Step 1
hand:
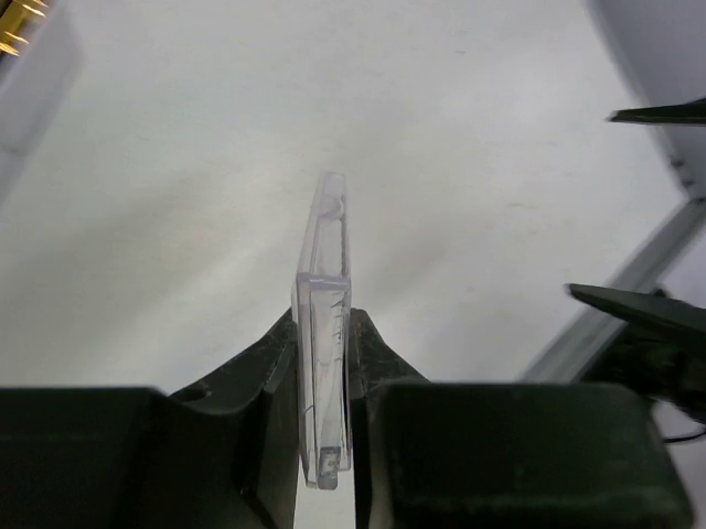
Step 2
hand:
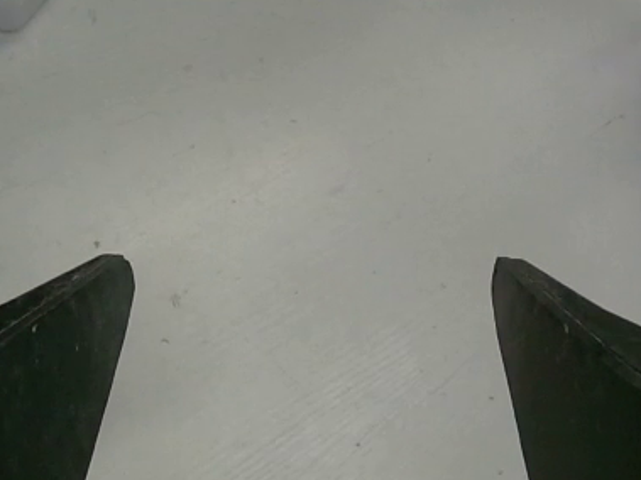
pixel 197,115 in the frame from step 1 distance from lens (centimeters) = 33.6
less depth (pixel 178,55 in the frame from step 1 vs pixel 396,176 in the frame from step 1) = pixel 178,55 in the frame from step 1
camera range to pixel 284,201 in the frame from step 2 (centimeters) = 34.7
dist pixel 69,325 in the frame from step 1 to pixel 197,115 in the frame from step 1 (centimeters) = 18.2
